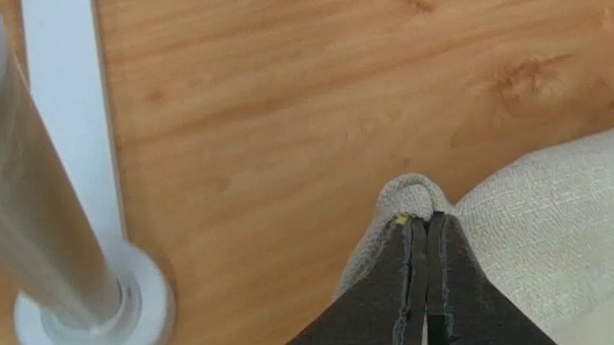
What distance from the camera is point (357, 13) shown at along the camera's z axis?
15.81 inches

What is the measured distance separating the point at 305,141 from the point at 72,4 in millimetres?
123

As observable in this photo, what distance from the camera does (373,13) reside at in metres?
0.403

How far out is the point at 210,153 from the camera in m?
0.366

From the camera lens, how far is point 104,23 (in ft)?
1.247

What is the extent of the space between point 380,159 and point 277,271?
0.076m

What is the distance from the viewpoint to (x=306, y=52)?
389 mm

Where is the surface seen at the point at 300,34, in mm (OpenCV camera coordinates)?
(-2, -72, 392)

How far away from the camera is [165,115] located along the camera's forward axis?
1.209 feet

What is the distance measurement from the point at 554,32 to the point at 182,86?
0.209 m

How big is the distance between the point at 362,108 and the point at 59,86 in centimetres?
14.0

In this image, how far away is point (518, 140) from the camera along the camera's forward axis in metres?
0.391

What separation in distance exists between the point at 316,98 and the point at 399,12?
71 mm

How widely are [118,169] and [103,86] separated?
3.8cm

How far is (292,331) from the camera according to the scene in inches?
13.55

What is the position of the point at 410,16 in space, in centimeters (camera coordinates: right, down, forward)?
(5.7, -8.5, 40.6)

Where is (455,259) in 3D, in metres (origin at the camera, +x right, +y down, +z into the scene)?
(0.023, 0.014, 0.115)

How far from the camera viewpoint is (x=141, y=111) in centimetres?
36.8
